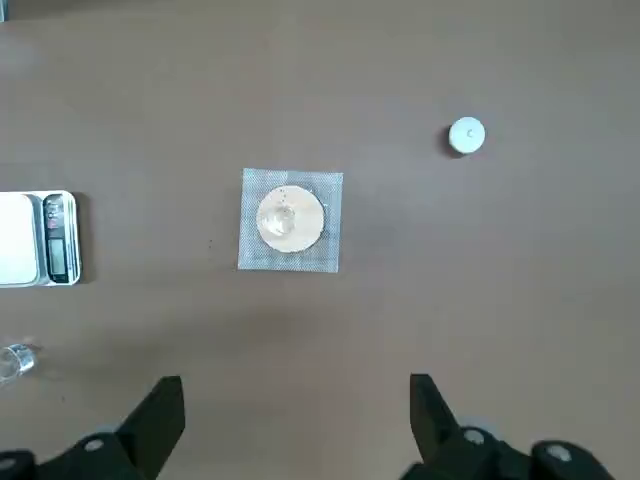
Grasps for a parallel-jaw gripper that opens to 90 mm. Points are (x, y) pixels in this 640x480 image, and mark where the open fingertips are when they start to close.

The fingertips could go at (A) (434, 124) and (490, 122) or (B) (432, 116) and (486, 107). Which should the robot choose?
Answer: A

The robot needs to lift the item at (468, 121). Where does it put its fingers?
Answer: [[450, 118], [474, 158]]

